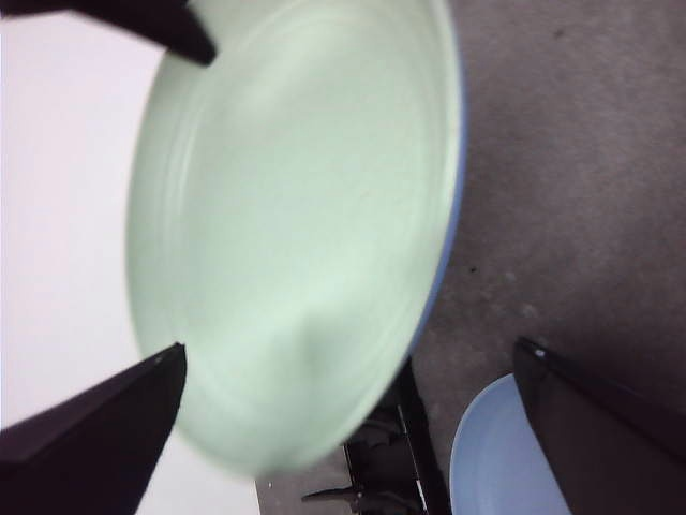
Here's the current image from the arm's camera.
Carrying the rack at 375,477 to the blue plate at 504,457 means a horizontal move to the right in the frame.
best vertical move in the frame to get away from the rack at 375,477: up
